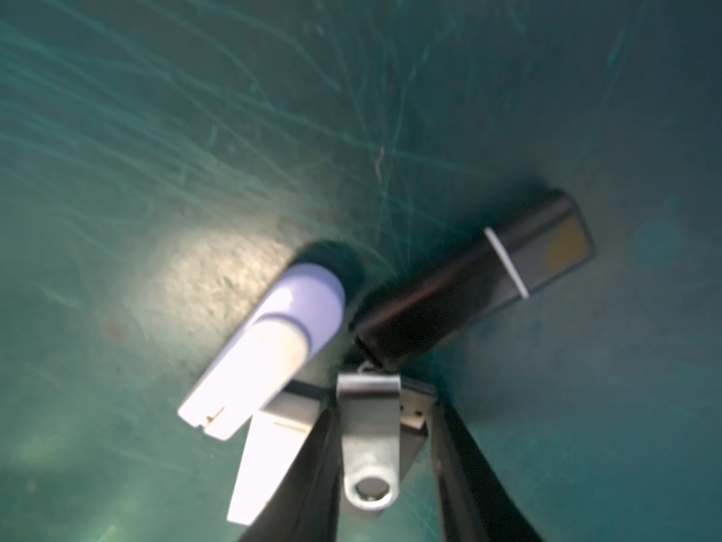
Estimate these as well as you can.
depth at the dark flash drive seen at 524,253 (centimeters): 6.8
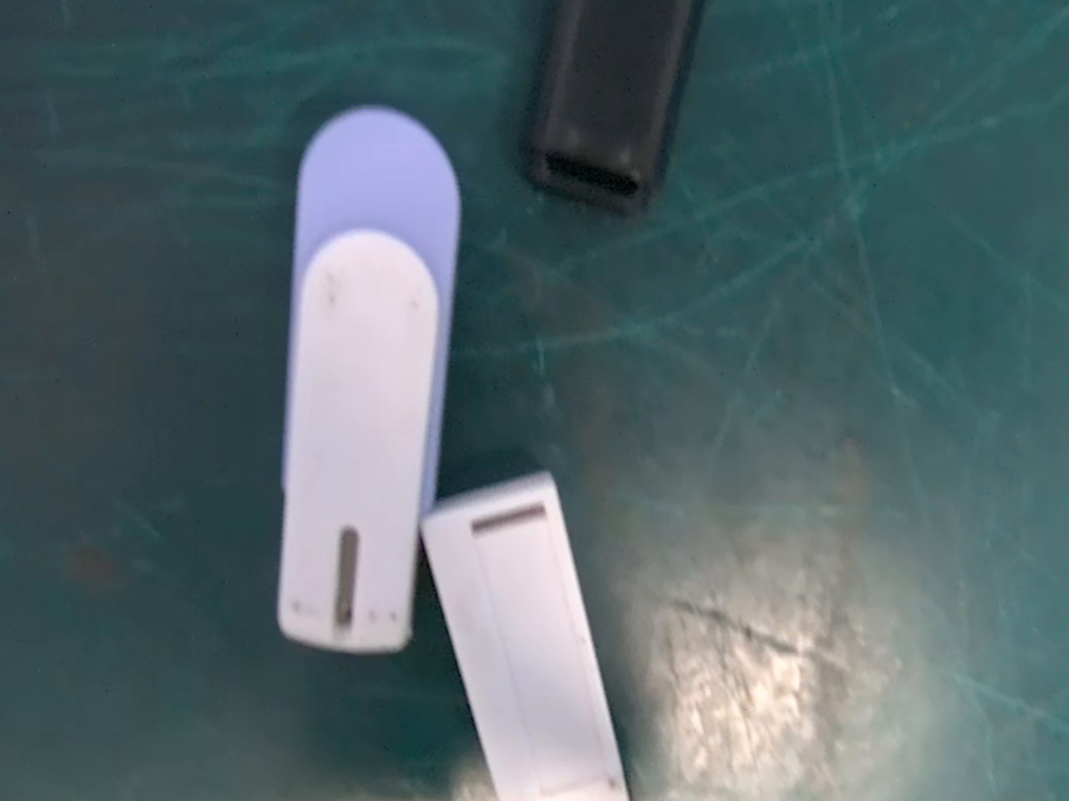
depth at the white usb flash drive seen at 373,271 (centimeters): 9.2
